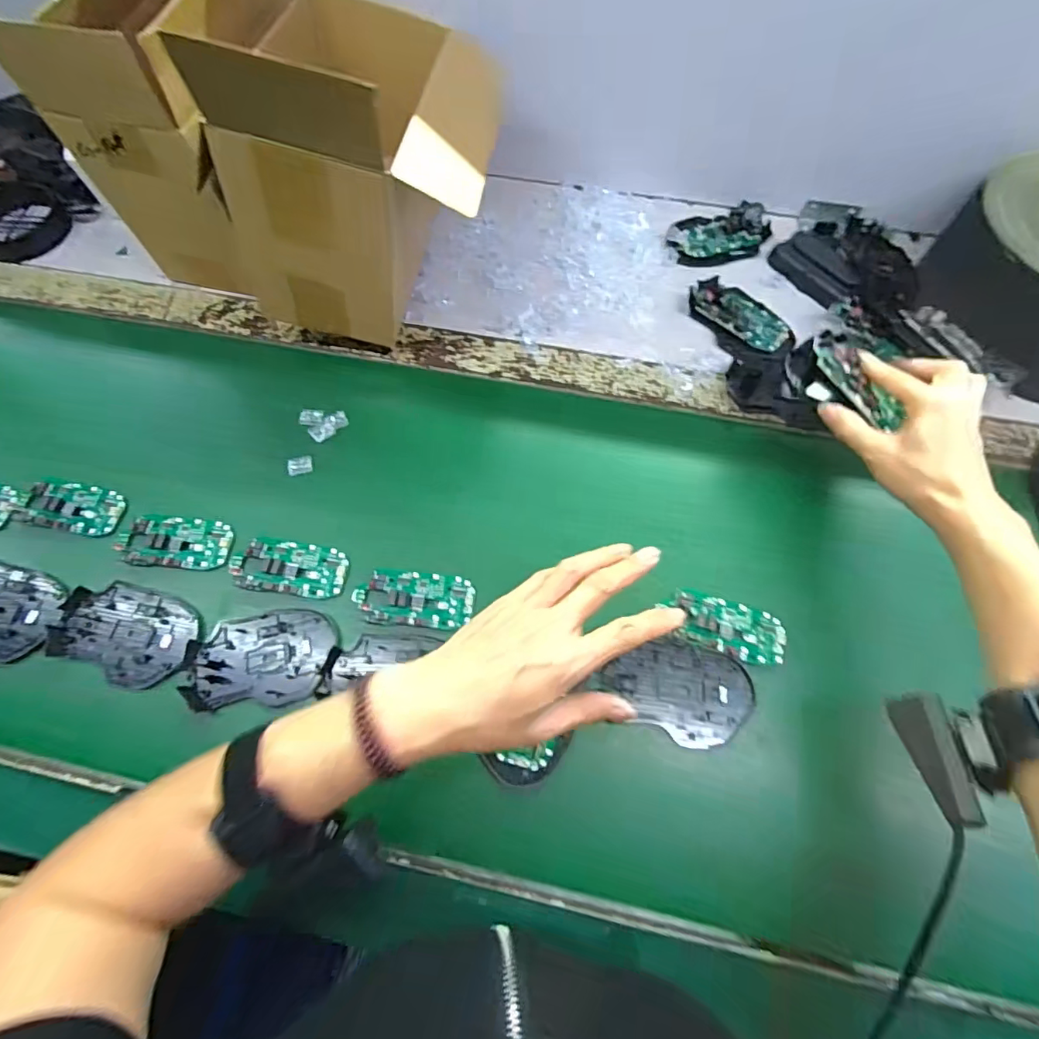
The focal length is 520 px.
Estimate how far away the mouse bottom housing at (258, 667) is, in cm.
40.8
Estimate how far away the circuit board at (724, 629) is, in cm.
41.5
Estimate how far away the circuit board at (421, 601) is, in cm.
42.6
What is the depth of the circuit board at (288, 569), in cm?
43.5
